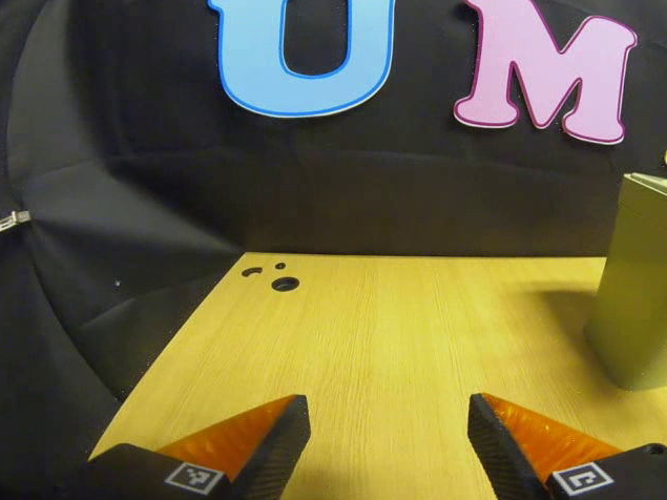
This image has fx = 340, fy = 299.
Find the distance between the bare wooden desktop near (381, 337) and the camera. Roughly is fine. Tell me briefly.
About 478 mm from the camera.
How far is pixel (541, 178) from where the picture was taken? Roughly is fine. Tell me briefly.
Roughly 531 mm.
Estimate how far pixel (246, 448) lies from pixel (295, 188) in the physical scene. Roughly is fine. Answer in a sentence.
It comes to 558 mm.
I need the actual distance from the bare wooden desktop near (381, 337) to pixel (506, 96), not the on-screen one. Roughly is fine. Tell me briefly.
Roughly 491 mm.
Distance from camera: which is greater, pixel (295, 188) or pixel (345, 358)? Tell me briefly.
pixel (295, 188)
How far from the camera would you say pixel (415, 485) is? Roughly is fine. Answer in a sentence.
The depth is 241 mm.
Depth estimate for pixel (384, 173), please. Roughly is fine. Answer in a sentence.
It's about 577 mm away.
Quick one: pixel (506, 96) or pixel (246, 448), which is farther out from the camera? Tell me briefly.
Farther: pixel (506, 96)
